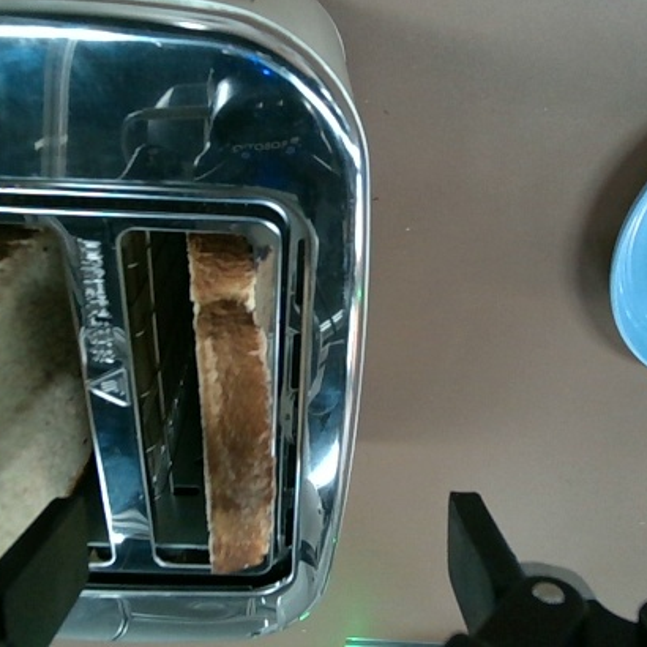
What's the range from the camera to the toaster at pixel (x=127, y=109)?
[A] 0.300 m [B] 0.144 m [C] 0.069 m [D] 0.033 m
B
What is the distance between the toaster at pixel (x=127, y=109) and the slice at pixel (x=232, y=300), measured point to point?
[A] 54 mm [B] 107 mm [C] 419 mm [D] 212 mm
A
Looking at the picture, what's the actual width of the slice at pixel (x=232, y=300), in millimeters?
18 mm.
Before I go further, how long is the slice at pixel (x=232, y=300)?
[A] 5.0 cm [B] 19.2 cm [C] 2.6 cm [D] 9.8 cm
D
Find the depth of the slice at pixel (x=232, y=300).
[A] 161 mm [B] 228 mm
A
